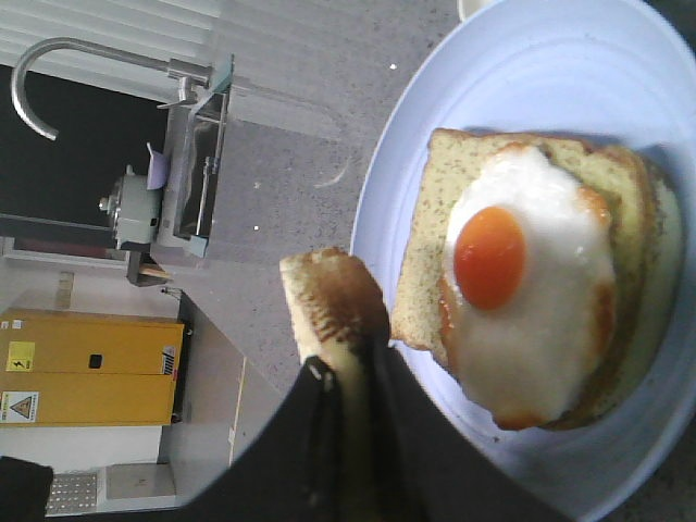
Query: Is distance camera to pixel (401, 270) smaller than 10 centimeters?
Result: Nope.
Query: Find the depth of pixel (492, 69). Report lengths in cm. Reply in plain English.
Result: 25.7 centimeters from the camera.
Query: In this image, is pixel (535, 419) over 10 centimeters away from the camera?
Result: Yep.
Query: Compare the depth of pixel (535, 406) and pixel (129, 132); which is closer to the camera? Reply in plain English.
Result: Pixel (535, 406) is nearer.
Query: What's the distance from my viewpoint to pixel (335, 189)? Report lengths in cm. Reply in plain English.
Result: Somewhere near 42.3 centimeters.
Query: Tell me how far into the scene pixel (108, 164) sits, measured from the camera. Report lengths in cm. Reply in plain English.
Result: Around 185.5 centimeters.
